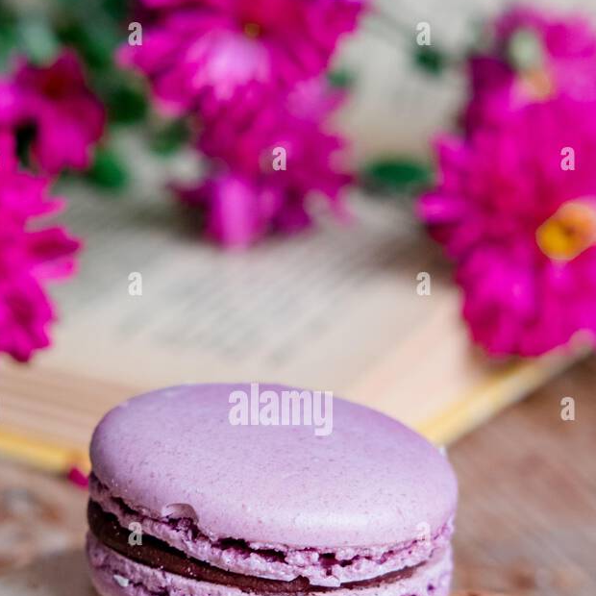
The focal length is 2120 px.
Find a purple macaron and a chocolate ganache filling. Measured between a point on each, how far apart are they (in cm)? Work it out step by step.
Purple macaron: pixel (269, 519), depth ≈ 24.9 cm
Chocolate ganache filling: pixel (207, 570), depth ≈ 25.3 cm
Offset across the image ≈ 1.0 cm
Depth offset = 25.3 - 24.9 = 0.4 cm
Total distance = sqrt(offset across the image^2 + depth offset^2) = sqrt(1.0^2 + 0.4^2) = 1.1 cm
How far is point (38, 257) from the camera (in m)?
0.30
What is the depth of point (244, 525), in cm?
24.9
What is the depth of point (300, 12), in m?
0.35
